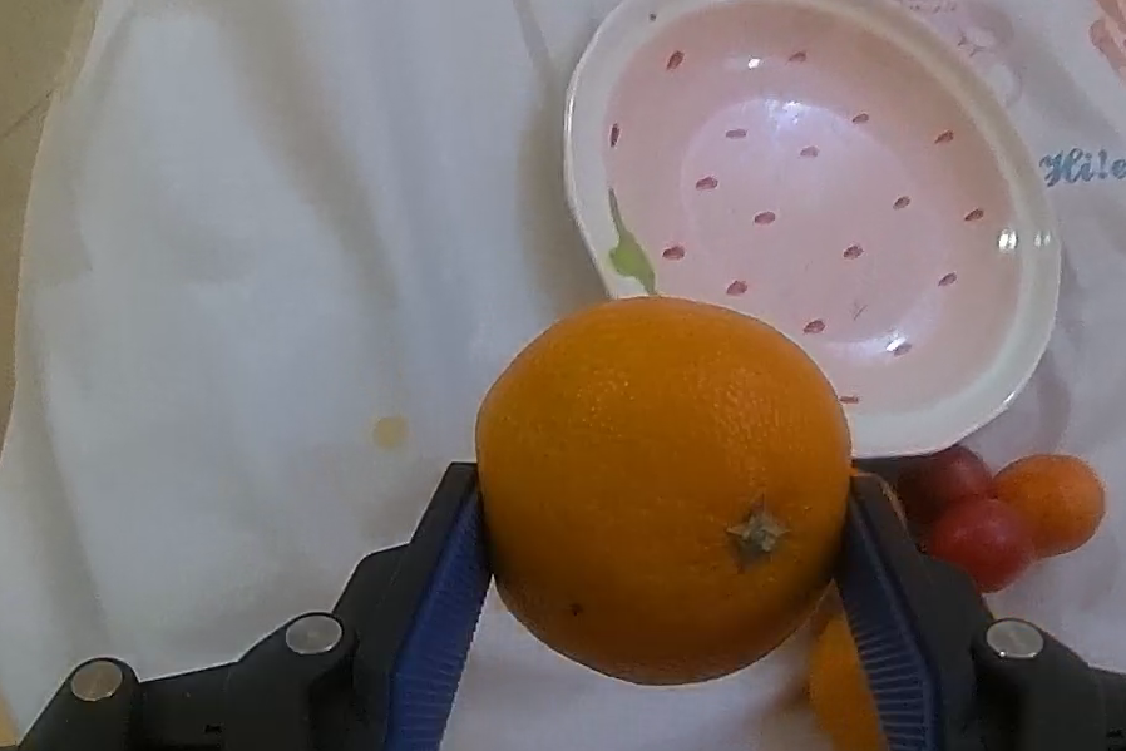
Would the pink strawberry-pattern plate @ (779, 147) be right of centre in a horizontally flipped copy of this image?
No.
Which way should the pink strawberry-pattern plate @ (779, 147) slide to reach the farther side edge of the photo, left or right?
Left.
